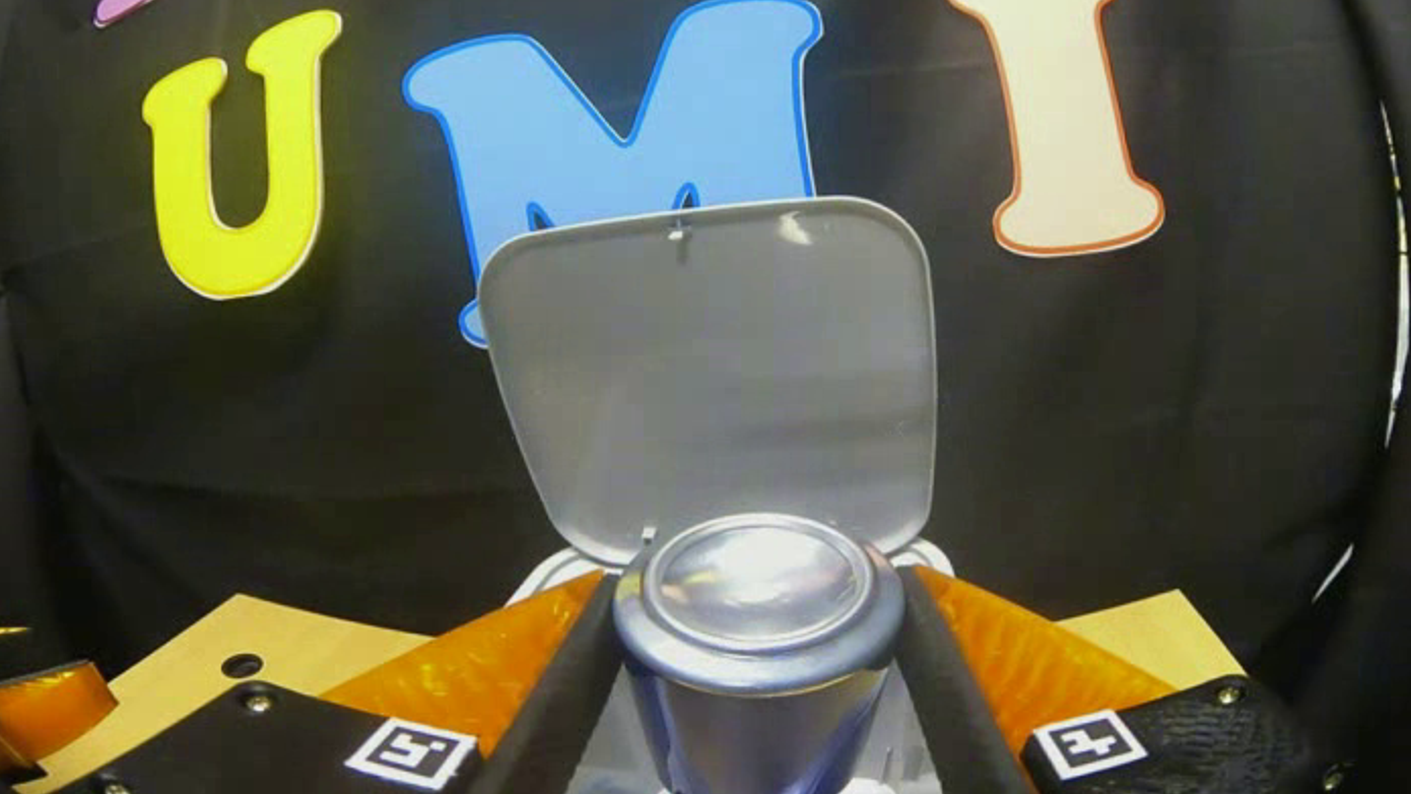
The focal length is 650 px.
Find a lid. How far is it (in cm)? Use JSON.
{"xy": [705, 334], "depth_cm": 26.7}
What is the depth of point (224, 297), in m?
0.48
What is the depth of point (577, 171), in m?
0.50
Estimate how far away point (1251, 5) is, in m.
0.46
